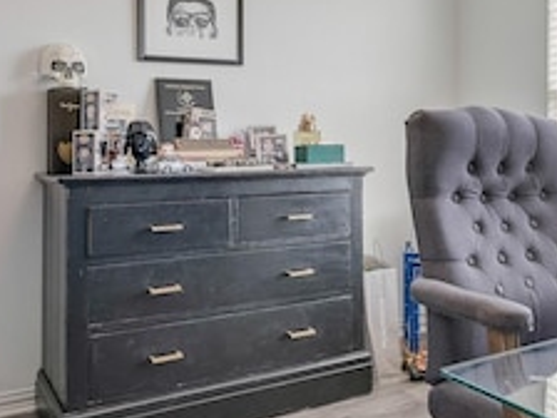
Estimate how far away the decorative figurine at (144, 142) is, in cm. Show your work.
Edge pixels: (136, 119), (146, 170)
Physical size ≈ 21.2 cm
Size in the image = √((146 − 136)² + (170 − 119)²) = 52 px
Focal length ≈ 620 px
Depth = focal length × physical size ÷ size in the image = 620 × 21.2 ÷ 52 = 252.8 cm
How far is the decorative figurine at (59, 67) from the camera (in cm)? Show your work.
Edge pixels: (37, 65), (86, 65)
Physical size ≈ 19.9 cm
Size in the image = 86 − 37 = 49 px
Depth = focal length × physical size ÷ size in the image = 620 × 19.9 ÷ 49 = 251.8 cm
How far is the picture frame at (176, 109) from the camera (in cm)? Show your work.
Edge pixels: (170, 77), (170, 141)
Physical size ≈ 29.0 cm
Size in the image = 141 − 77 = 64 px
Depth = focal length × physical size ÷ size in the image = 620 × 29.0 ÷ 64 = 280.9 cm
